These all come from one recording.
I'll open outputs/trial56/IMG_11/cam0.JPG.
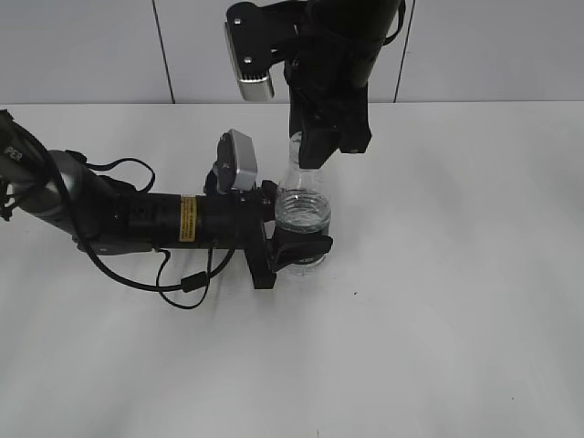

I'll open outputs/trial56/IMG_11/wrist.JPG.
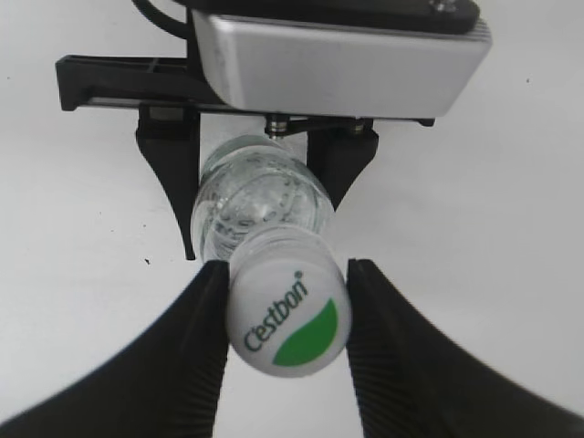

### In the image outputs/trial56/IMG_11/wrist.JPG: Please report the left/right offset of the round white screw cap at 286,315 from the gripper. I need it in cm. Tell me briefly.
Best guess: 0.1 cm left.

